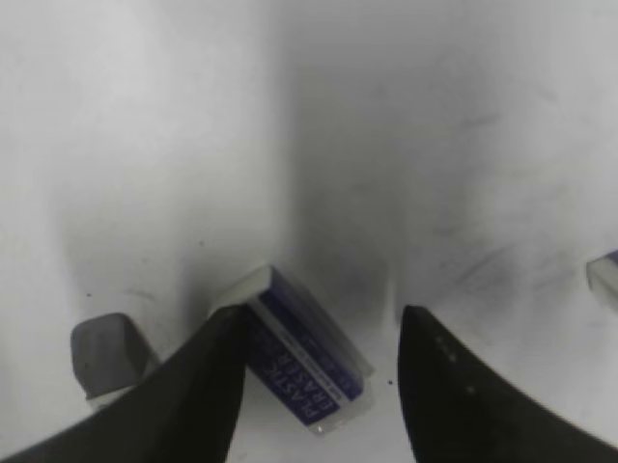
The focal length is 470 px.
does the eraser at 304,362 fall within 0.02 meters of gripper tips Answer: yep
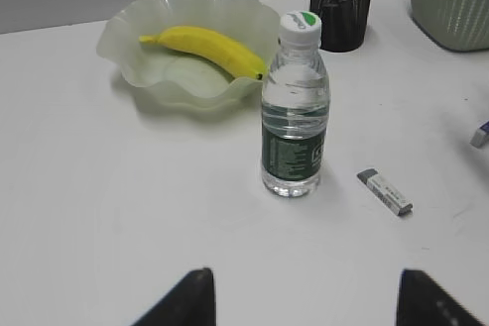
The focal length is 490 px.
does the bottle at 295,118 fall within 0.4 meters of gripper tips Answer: yep
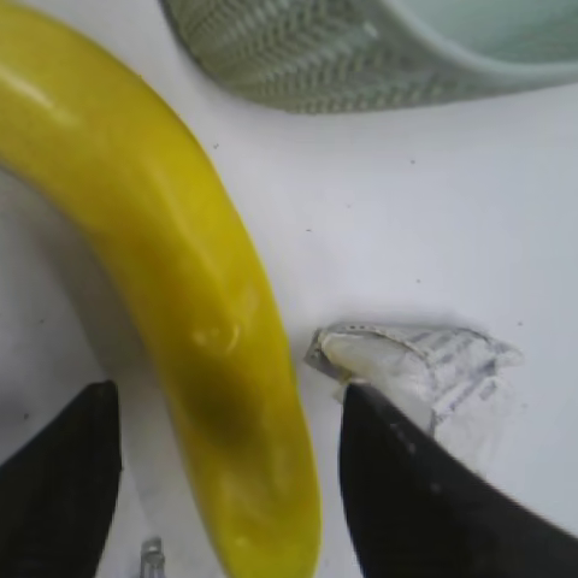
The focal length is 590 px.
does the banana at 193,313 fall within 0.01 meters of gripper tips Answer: nope
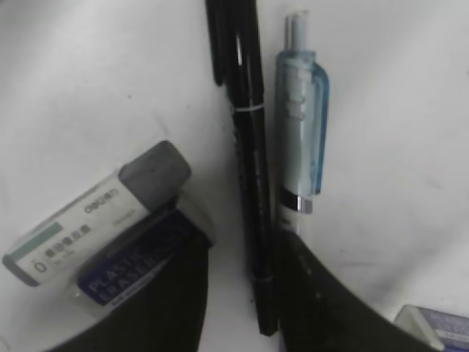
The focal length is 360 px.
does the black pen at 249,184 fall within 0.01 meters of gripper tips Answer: nope
